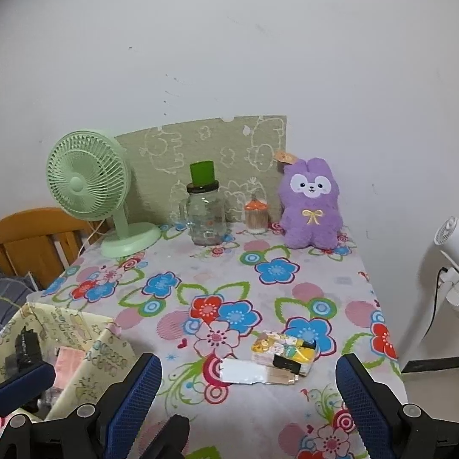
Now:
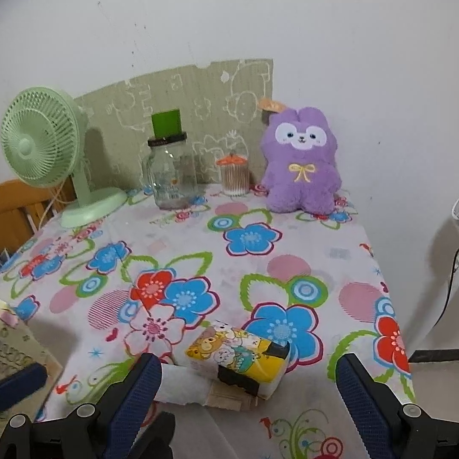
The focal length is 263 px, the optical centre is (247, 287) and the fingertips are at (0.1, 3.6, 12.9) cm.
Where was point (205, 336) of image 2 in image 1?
[262, 338]
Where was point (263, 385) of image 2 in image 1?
[303, 365]
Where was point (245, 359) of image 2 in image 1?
[291, 350]
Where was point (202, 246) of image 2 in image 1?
[239, 276]
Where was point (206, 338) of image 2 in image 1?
[263, 339]
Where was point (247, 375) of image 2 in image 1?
[293, 360]
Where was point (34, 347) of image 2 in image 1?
[129, 352]
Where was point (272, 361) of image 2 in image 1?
[307, 350]
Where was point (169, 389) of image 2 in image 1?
[237, 375]
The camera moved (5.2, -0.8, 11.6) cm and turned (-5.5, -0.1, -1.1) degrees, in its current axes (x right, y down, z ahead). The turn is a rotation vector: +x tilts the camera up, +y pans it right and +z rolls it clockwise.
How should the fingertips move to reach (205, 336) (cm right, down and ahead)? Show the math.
Same point in image 1: (262, 338)
Lens distortion: small
Corrected for the turn = (262, 338) rotated by (5.5, 0.1, 1.1) degrees = (262, 312)
Shift in x = 262 - 205 = 57 px
Pixels from centre = 262 - 247 = 15 px
Depth = (focal length * move right - pixels from centre * move ahead) / shift = (263 * 5.2 - 15 * 11.6) / 57 = (1367.6 - 174) / 57 = 1193.6 / 57 = 20.9 cm
Right of the camera = (x - centre x) * depth / focal length = (205 - 247) * 20.9 / 263 = -3.3 cm
Down from the camera = (y - centre y) * depth / focal length = (336 - 287) * 20.9 / 263 = 3.9 cm
From the fingertips = (right, down, depth) - fingertips = (-3.3, 3.9, 20.9) - (0.1, 3.6, 12.9) = (-3.4, 0.3, 8.0) cm
Between the fingers? no
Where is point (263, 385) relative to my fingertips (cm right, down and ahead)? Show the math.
Same point in image 1: (303, 365)
Lens distortion: small
Corrected for the turn = (303, 365) rotated by (5.5, 0.1, 1.1) degrees = (301, 339)
Shift in y = 339 - 385 = -46 px
Pixels from centre = 339 - 287 = 52 px
Depth = (focal length * move down - pixels from centre * move ahead) / shift = (263 * (-0.8) - 52 * 11.6) / (-46) = (-210.4 - 603.2) / (-46) = -813.6 / (-46) = 17.7 cm
Right of the camera ~ 1.1 cm
Down from the camera ~ 6.9 cm
From the fingertips = (right, down, depth) - fingertips = (1.1, 6.9, 17.7) - (0.1, 3.6, 12.9) = (1.0, 3.3, 4.8) cm
Between the fingers? no
